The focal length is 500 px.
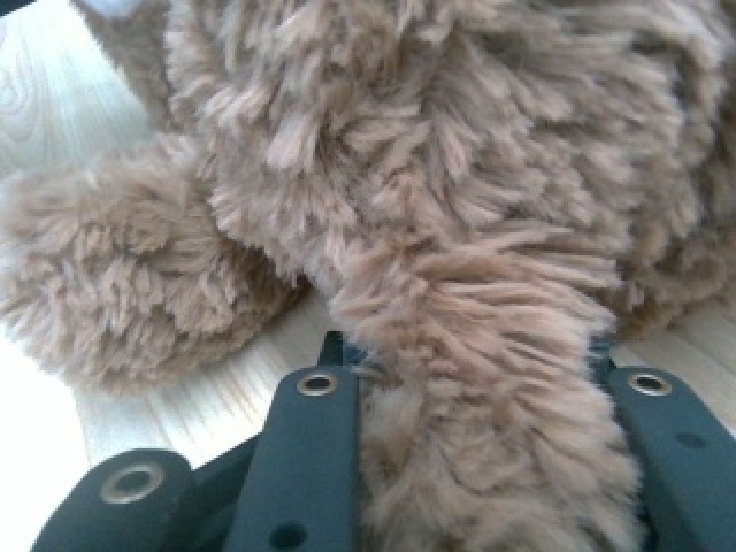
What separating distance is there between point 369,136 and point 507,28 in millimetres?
23

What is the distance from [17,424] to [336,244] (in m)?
0.129

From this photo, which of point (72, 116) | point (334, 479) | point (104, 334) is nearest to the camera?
point (334, 479)

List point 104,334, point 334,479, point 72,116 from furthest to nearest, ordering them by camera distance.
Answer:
1. point 72,116
2. point 104,334
3. point 334,479

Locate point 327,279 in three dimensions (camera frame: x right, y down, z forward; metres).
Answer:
(-0.006, 0.001, 0.080)

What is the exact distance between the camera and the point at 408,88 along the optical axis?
0.228ft

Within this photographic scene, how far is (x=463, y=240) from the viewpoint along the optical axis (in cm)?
7.2

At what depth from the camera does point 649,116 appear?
6.4 centimetres

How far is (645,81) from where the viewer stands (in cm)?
6.2

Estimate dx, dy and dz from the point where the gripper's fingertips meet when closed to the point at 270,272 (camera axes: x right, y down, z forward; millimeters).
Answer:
(-42, -7, 12)

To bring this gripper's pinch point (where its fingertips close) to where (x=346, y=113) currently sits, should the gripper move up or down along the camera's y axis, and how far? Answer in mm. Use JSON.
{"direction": "up", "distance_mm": 30}

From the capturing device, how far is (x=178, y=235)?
0.107 m

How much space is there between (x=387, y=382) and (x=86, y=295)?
0.066 m

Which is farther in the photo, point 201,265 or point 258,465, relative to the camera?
point 201,265

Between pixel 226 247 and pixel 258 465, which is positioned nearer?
pixel 258 465

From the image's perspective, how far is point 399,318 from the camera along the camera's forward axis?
0.072 m

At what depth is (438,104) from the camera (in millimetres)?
69

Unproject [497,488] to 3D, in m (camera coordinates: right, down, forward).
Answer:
(0.016, 0.026, 0.060)

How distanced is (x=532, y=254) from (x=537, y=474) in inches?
1.20

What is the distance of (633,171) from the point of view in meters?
0.067

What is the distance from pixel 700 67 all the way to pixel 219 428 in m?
0.111

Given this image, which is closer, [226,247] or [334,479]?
[334,479]

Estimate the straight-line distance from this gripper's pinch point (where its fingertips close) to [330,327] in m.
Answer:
0.034

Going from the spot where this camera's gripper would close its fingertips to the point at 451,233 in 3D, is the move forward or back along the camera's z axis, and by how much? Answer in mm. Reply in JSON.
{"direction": "back", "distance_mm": 39}

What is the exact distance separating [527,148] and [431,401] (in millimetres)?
37

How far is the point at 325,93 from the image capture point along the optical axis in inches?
2.80

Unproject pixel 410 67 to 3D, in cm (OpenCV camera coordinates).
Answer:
(0.6, -2.9, 6.8)
